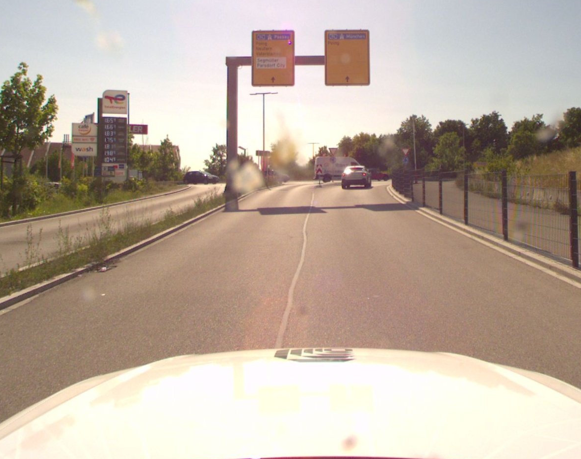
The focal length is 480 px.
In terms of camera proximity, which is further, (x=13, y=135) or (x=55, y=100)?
(x=55, y=100)

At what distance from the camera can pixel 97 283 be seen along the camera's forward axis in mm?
7148

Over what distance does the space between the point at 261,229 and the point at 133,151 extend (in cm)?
2409

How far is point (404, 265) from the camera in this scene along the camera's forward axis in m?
7.46

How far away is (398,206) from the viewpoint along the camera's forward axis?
1761 cm

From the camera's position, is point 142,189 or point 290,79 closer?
point 290,79

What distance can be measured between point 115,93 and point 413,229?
22.0m

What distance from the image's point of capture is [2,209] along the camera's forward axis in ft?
54.2

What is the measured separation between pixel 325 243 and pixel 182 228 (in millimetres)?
5320

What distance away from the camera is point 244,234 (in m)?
11.7

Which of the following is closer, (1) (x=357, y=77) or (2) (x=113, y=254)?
(2) (x=113, y=254)

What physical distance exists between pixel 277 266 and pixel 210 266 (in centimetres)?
113

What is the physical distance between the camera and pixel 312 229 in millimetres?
12147

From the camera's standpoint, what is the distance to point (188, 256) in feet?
29.9

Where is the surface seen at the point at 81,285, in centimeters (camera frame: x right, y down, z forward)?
(-296, 75, 707)

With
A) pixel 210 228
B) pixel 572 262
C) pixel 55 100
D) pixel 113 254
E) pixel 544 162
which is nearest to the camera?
pixel 572 262

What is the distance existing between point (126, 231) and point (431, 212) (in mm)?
8777

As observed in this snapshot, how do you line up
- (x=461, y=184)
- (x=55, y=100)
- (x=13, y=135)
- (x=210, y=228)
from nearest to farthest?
(x=461, y=184)
(x=210, y=228)
(x=13, y=135)
(x=55, y=100)

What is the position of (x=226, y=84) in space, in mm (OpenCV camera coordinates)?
(-3397, -7686, 25053)

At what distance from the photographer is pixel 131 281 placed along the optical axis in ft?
23.7

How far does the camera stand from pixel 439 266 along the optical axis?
7280 millimetres

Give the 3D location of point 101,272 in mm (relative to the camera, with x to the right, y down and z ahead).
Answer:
(-2995, 651, 7909)

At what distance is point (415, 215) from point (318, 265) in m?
7.48
